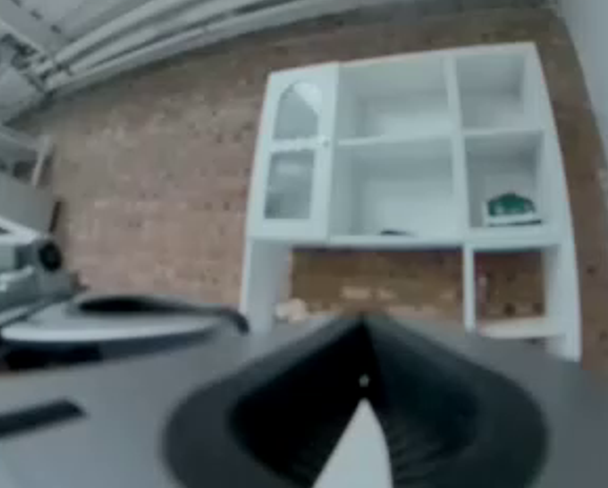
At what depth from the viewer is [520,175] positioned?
94.2cm

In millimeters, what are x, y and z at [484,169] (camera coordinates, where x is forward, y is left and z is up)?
(998, -649, 247)

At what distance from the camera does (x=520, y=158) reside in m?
0.939

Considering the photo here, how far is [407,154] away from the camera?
1027mm

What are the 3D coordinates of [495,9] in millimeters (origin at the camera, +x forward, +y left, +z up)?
(1052, -903, 1091)

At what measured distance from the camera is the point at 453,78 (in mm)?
847

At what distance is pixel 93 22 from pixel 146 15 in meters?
1.167

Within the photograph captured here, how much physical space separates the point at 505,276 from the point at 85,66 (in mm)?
3157

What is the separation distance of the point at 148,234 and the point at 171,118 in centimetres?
72.4

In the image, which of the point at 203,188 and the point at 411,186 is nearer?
the point at 411,186

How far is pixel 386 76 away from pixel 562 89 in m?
0.772

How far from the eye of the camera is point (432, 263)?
112.9 centimetres

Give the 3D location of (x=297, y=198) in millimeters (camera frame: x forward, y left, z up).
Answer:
(1046, 23, 147)

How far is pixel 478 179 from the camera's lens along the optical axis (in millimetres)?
1007

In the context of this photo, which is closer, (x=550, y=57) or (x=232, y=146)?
(x=550, y=57)

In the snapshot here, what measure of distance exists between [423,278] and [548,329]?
469 millimetres

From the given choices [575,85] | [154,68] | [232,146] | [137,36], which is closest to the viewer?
[575,85]

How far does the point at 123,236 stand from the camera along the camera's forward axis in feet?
6.259

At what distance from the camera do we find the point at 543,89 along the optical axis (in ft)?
2.346

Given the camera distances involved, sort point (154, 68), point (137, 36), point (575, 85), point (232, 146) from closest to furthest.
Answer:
point (575, 85), point (232, 146), point (137, 36), point (154, 68)

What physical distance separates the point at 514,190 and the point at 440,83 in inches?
19.51

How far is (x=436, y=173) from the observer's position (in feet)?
3.542

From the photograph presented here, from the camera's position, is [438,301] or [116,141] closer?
[438,301]
